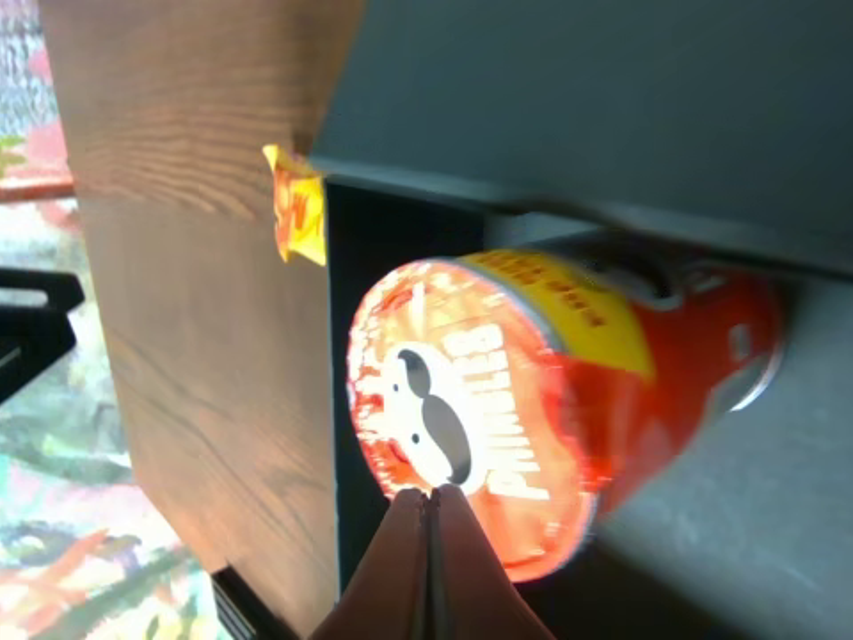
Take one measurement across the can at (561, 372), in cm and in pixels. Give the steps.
True size ≈ 5.7 cm
Edge pixels: (462, 258), (651, 475)
Size in the image = √((651 - 462)² + (475 - 258)²) = 288 px
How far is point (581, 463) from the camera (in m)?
0.099
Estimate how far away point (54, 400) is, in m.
1.039
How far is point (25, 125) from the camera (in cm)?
91.1
